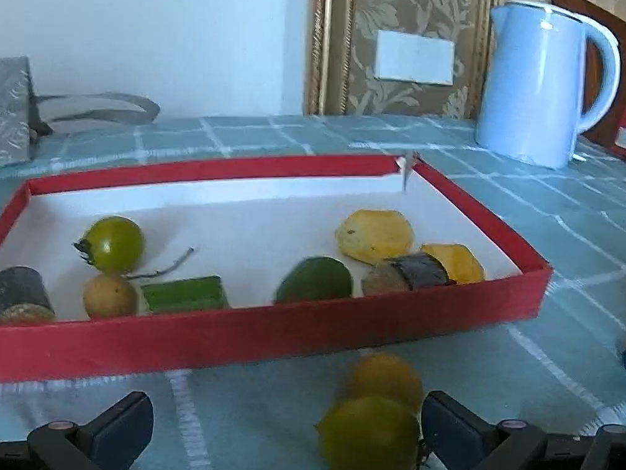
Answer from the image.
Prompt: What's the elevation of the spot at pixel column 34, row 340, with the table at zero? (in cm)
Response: 2.6

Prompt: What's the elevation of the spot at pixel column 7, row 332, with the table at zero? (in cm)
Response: 3.1

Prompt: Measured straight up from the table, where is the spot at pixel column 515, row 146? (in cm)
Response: 1.5

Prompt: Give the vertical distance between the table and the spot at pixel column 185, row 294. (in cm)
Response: 3.3

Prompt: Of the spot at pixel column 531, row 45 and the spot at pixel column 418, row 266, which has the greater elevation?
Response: spot at pixel column 531, row 45

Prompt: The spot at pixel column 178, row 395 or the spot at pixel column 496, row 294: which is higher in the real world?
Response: spot at pixel column 496, row 294

